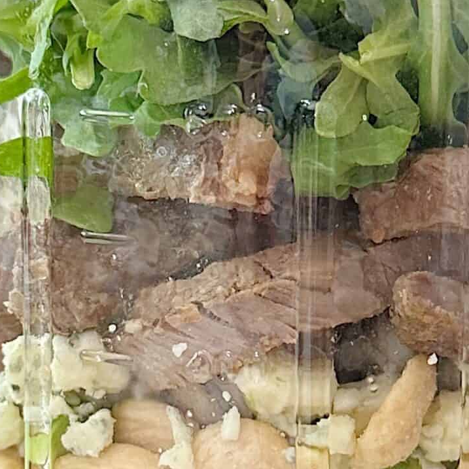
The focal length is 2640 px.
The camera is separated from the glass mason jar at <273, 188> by 35.6 centimeters.
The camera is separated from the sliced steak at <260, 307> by 35.8 centimeters.
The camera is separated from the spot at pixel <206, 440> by 36.0 centimeters.
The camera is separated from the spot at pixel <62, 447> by 37.2 centimeters.
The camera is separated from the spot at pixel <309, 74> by 35.1 centimeters.
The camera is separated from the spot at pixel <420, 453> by 36.3 centimeters.
